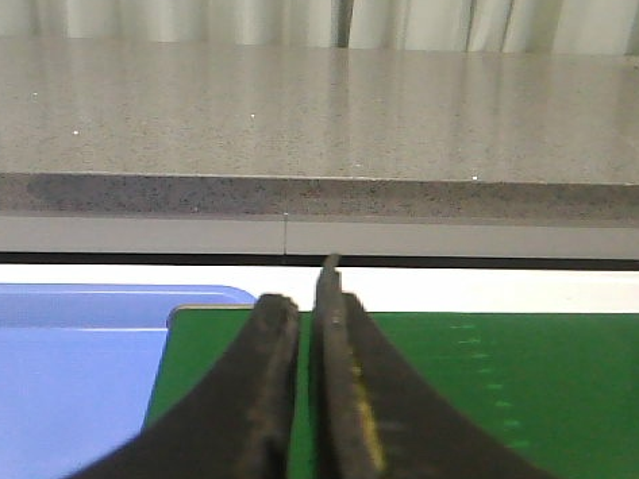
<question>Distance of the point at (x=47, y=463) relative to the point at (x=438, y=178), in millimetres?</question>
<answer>393 mm.</answer>
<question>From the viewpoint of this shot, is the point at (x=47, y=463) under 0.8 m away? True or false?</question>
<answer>True.</answer>
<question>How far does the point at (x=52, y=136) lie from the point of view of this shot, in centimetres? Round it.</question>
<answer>68 cm.</answer>
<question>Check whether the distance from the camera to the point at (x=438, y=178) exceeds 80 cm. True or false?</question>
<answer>False.</answer>
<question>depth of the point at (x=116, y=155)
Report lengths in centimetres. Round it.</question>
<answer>63 cm.</answer>
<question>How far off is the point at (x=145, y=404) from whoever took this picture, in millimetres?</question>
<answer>467 mm.</answer>
